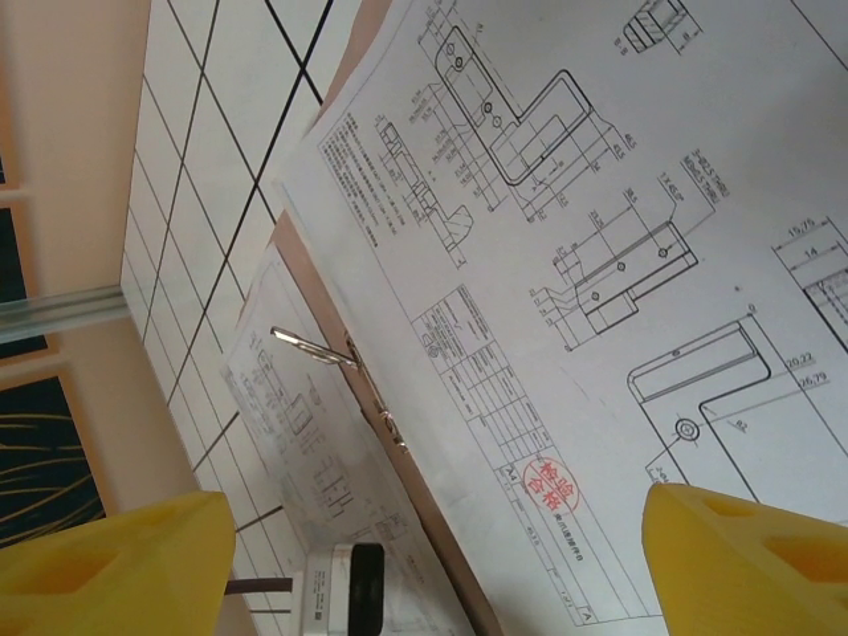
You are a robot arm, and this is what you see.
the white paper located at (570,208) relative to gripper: right 4.8 centimetres; up 2.8 centimetres; forward 11.0 centimetres
